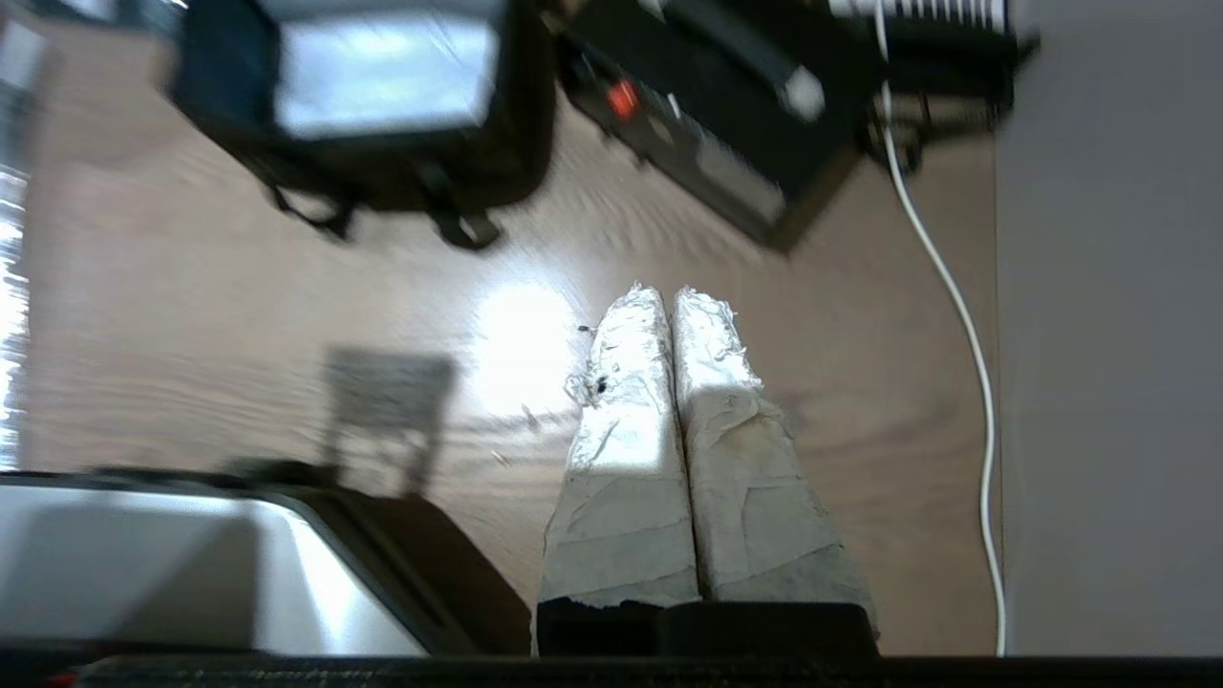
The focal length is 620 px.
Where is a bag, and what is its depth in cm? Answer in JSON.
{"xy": [375, 101], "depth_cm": 68.2}
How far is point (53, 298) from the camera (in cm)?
66.6
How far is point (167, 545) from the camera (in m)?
0.412
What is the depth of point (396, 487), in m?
0.641
